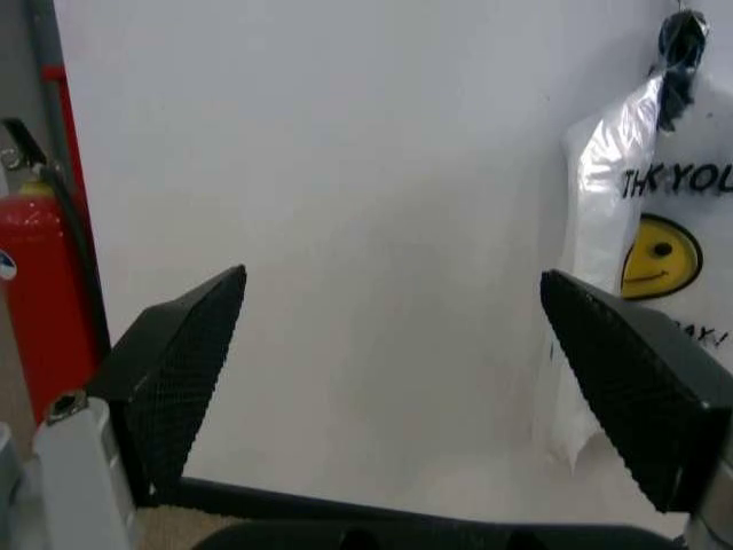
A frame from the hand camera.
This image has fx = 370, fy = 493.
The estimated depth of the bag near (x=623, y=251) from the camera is 17.5 inches.
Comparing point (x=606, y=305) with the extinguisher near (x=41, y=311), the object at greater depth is the extinguisher near (x=41, y=311).
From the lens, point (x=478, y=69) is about 18.5 inches away.
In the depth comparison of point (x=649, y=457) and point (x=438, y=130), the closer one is point (x=649, y=457).
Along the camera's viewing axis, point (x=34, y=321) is 24.2 inches out.
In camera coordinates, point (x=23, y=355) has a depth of 24.9 inches.
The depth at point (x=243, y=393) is 24.8 inches.
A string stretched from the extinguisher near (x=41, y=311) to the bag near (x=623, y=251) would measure 34.2 inches.
